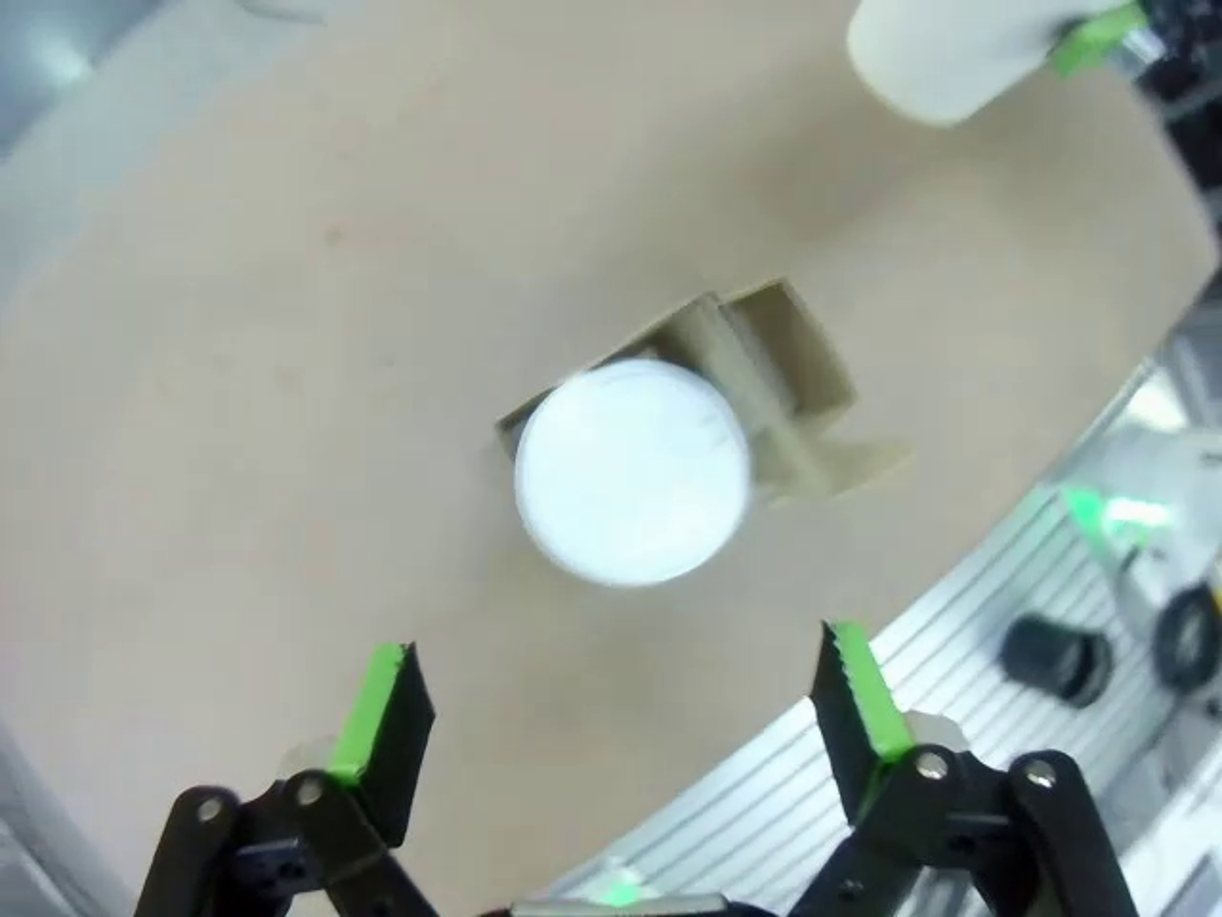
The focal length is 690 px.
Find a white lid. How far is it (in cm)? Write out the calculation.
Location: (634, 453)
Opposite edges: (516, 472), (749, 472)
Apparent size = 749 - 516 = 233 px
True size ≈ 8.9 cm
Distance from the camera = focal length · true size / apparent size = 690 · 8.9 / 233 = 26.4 cm
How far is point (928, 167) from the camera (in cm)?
47.1
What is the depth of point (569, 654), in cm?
43.9
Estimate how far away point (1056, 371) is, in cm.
48.7
